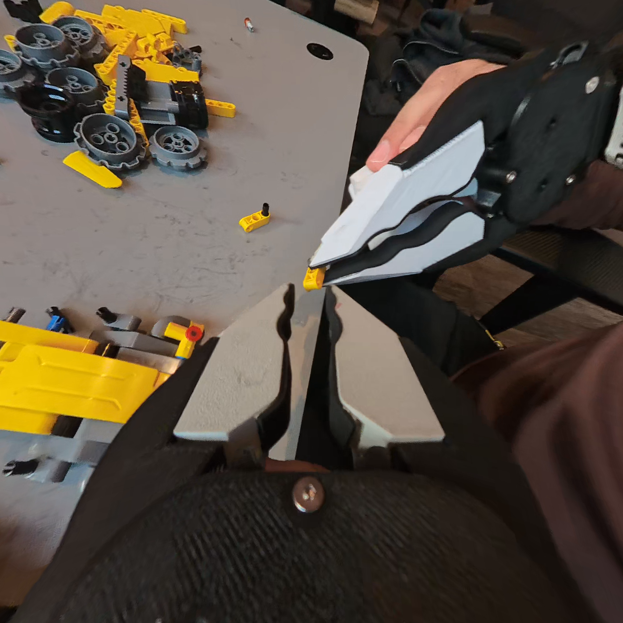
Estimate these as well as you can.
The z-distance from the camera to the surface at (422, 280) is 0.66 metres.
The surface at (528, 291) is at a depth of 0.36 metres.
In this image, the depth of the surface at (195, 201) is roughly 0.19 metres.
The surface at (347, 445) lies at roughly 0.08 metres from the camera.
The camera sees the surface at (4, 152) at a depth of 0.17 metres.
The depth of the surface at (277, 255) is 0.19 metres.
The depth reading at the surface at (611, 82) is 0.12 metres.
